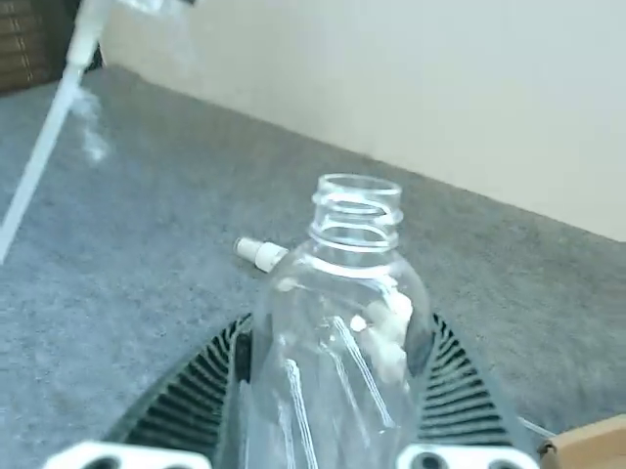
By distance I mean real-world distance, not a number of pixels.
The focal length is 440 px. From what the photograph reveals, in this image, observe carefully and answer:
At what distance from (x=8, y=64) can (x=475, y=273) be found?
25.90 inches

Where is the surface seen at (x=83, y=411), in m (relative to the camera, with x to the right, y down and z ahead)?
(-0.137, 0.101, 0.252)

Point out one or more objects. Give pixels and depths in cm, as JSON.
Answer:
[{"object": "bottle", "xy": [355, 292], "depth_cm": 10.3}]

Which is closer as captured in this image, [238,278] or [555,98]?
[238,278]

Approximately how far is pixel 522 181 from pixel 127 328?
0.36 meters

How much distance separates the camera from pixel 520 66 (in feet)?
1.23

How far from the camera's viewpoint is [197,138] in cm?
51.3

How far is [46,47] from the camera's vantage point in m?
0.62

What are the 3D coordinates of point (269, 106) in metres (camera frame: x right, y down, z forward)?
(-0.068, -0.159, 0.546)

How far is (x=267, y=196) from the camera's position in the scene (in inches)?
16.86

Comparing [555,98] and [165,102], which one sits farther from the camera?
[165,102]

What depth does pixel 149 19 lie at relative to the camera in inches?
23.12

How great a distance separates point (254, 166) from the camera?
471mm

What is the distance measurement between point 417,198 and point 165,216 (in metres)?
0.24

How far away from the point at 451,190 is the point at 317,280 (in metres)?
0.38

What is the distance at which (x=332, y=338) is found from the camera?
102 mm

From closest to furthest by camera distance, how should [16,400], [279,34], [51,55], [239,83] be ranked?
[16,400], [279,34], [239,83], [51,55]

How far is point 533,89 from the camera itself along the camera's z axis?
0.38 metres
